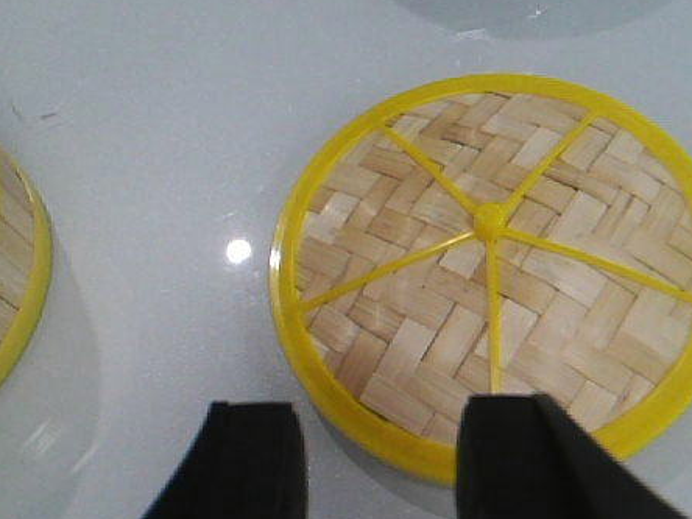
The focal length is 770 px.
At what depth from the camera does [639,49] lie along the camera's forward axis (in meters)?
0.437

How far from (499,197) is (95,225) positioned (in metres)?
0.224

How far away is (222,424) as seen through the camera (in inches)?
3.86

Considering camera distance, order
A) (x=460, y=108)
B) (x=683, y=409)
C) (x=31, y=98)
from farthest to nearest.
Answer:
(x=31, y=98)
(x=460, y=108)
(x=683, y=409)

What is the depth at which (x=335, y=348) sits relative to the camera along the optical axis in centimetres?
35.3

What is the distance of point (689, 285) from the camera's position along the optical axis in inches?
13.57

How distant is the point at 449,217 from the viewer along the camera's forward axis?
1.179 feet

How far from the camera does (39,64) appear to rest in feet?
1.625

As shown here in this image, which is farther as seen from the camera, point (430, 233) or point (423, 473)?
point (430, 233)

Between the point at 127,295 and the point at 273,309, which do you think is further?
the point at 127,295

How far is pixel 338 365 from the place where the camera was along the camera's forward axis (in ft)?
1.146

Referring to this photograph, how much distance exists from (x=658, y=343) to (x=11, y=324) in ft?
1.007

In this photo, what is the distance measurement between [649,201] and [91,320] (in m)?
0.286

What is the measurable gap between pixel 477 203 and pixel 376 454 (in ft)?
0.406

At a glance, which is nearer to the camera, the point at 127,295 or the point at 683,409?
the point at 683,409

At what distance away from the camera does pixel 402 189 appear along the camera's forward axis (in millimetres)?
376

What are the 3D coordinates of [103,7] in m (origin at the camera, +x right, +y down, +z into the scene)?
(-0.160, -0.167, 0.513)

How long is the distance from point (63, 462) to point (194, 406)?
2.58 inches

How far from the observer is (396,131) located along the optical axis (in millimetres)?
404

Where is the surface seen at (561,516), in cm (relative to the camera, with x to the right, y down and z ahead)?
(2.4, 2.8, 8.4)

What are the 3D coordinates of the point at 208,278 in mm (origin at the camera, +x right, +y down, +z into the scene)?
(-73, 10, 407)

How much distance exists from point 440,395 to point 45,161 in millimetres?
277

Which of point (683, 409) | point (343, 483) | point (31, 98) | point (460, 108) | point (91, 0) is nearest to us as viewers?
point (683, 409)
